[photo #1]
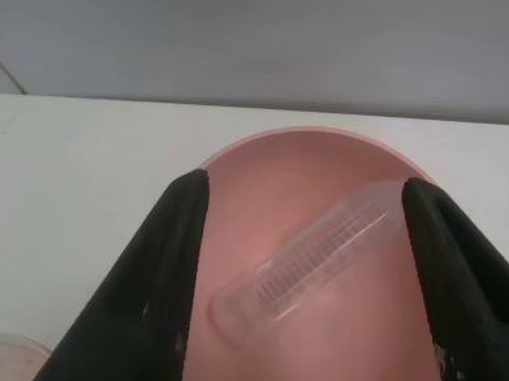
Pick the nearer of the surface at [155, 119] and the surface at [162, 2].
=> The surface at [162, 2]
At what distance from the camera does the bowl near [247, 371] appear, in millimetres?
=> 228 mm
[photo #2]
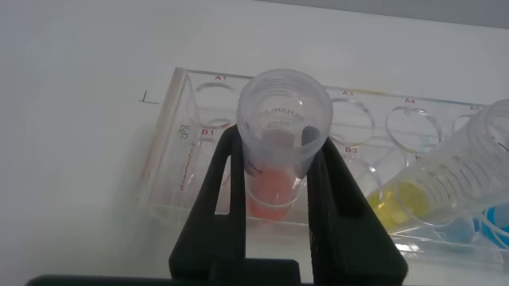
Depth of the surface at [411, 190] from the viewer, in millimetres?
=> 141 mm
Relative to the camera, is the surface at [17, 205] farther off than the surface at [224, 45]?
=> No
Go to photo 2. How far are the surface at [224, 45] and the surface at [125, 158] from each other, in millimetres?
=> 143 mm
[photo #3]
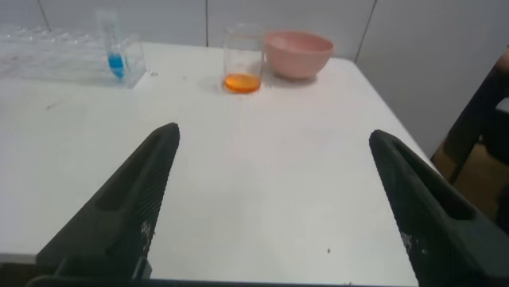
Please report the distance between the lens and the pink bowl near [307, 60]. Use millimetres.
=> 488 mm
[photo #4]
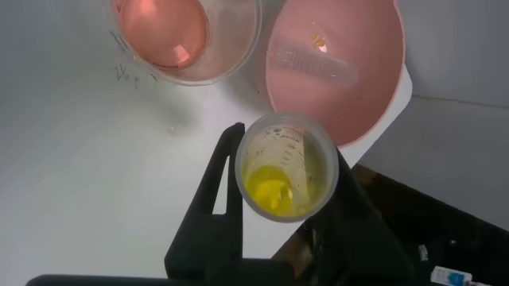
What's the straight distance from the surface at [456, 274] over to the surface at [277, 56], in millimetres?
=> 957 mm
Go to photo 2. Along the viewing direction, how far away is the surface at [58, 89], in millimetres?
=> 227 mm
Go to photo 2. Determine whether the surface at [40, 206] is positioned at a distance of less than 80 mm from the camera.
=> No
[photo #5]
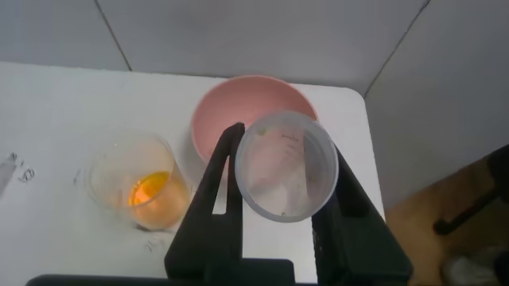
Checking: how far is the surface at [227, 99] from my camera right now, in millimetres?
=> 344 mm
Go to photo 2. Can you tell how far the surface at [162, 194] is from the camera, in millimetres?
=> 187 mm
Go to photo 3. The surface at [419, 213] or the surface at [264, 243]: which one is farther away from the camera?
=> The surface at [264, 243]
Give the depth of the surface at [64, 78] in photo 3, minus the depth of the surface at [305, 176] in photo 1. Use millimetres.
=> 233 mm
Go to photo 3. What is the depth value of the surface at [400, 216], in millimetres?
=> 93 mm
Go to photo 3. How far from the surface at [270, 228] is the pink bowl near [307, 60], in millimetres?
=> 342 mm
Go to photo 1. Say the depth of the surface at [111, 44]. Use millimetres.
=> 263 mm
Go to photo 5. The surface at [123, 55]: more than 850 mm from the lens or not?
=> No
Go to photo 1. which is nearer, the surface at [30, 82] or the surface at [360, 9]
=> The surface at [360, 9]
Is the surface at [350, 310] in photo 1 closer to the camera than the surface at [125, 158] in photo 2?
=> No
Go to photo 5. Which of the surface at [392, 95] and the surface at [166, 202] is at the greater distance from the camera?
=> The surface at [392, 95]
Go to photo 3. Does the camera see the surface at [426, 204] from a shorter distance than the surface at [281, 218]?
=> Yes
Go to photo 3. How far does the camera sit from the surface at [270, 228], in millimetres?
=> 268 mm
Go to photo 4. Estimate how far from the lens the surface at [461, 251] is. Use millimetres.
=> 732 mm
